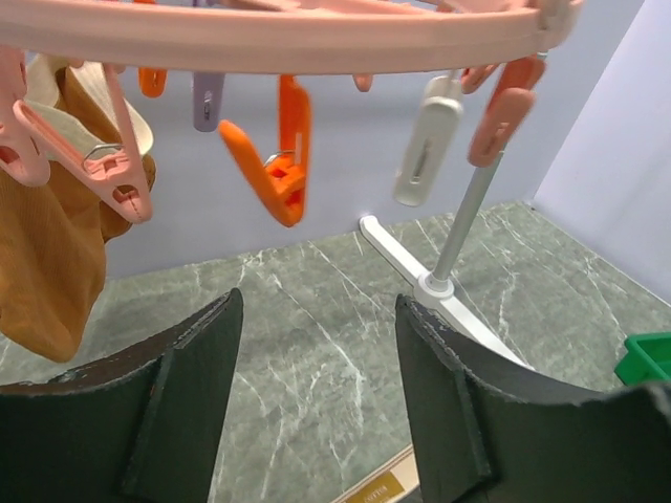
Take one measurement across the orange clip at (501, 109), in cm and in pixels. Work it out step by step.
Physical size ≈ 1.8 cm
Edges: (489, 104), (523, 119)
Size in the image = sqrt((523 - 489)^2 + (119 - 104)^2) = 37 px
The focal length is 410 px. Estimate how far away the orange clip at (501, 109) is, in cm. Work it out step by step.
Distance from the camera = focal length * physical size / size in the image = 410 * 1.8 / 37 = 19.9 cm
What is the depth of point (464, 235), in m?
0.56
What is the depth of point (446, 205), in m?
0.85
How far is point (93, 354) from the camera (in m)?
0.46
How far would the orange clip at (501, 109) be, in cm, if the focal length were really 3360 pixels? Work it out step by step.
Distance from the camera = focal length * physical size / size in the image = 3360 * 1.8 / 37 = 163.5 cm
